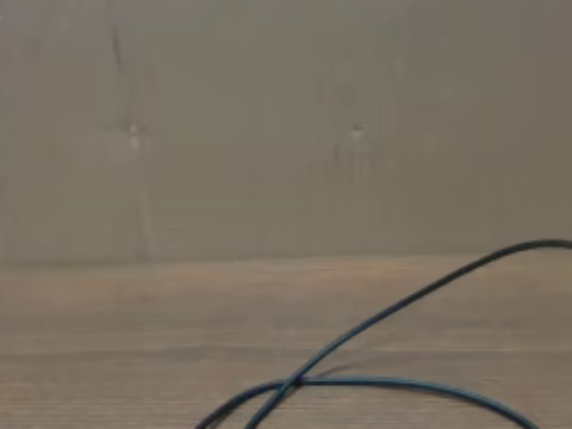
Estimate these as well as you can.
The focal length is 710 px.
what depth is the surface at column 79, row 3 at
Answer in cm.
It's roughly 59.0 centimetres from the lens.
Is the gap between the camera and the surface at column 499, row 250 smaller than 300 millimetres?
no
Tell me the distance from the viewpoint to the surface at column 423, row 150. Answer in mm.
Close to 604 millimetres.
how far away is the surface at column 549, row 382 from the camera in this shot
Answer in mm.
431 millimetres from the camera.
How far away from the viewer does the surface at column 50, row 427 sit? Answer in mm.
Roughly 420 millimetres from the viewpoint.
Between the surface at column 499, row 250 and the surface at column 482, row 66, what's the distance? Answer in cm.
It's about 16.3 centimetres.
